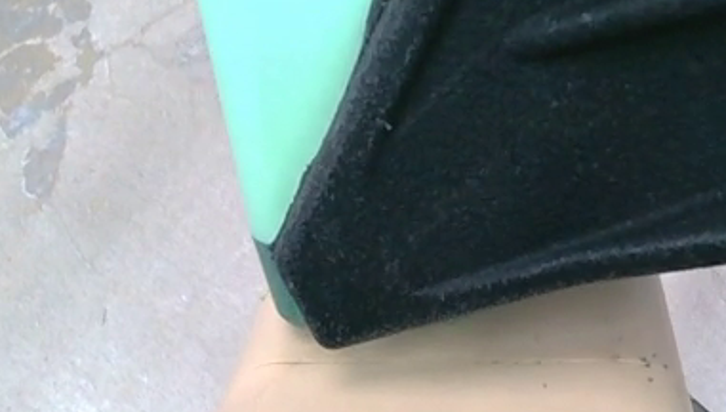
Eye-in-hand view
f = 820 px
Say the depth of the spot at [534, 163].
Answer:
0.073 m from the camera.
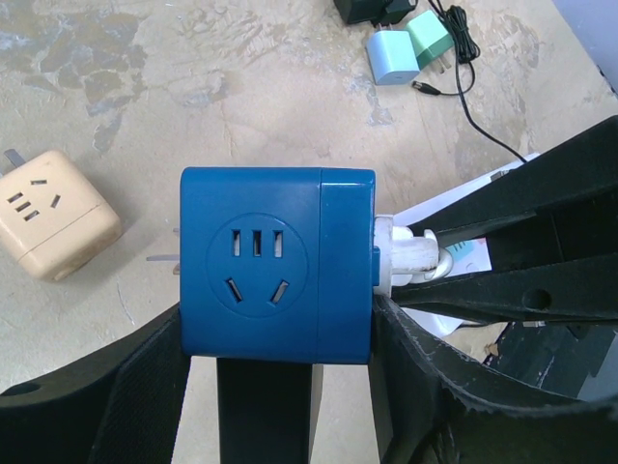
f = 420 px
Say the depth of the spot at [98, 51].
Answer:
0.311 m from the camera.
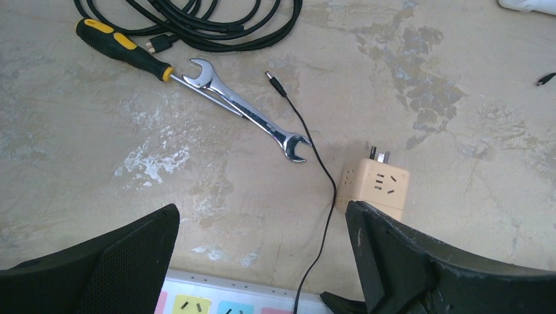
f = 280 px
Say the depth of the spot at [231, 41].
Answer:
0.331 m from the camera.
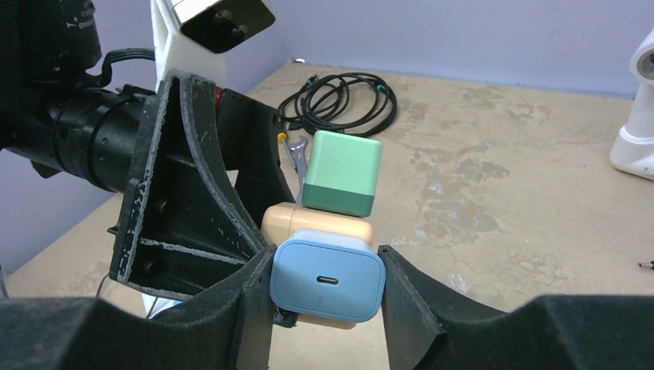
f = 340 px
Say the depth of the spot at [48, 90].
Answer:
0.180 m from the camera.
